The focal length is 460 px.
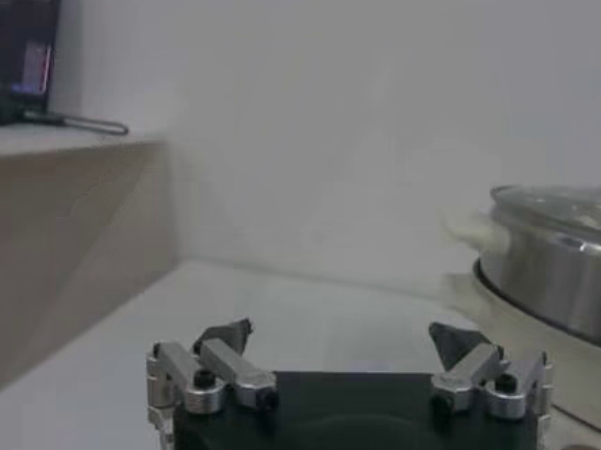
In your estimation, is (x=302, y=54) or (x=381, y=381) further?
(x=302, y=54)

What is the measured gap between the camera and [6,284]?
0.875 meters

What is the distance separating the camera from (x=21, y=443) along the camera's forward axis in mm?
374

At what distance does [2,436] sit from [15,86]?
572 mm

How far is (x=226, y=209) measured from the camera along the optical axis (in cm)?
77.0

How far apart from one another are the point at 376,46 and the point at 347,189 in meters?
0.221

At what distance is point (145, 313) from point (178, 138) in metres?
0.304

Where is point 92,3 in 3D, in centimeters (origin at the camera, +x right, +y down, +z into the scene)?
(-33.6, -35.9, 74.8)

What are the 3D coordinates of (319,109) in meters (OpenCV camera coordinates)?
(0.030, -0.181, 0.710)

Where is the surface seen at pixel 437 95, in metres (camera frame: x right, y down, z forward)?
(0.206, -0.195, 0.673)

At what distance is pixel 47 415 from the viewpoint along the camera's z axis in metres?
0.407

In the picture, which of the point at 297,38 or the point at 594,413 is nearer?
the point at 594,413

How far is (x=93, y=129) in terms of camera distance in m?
0.613

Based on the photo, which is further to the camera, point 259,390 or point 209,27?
point 209,27

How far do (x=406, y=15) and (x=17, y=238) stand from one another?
77.2 centimetres

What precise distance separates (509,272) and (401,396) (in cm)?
22.3

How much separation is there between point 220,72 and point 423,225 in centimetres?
40.3

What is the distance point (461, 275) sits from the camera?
1.422 ft

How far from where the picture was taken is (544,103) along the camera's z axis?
0.646 m

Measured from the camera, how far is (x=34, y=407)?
0.416 m

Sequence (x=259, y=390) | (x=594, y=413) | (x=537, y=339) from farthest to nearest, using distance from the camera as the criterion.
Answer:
(x=537, y=339) → (x=594, y=413) → (x=259, y=390)

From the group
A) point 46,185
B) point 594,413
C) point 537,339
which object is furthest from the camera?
point 46,185

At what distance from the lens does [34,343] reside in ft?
2.930
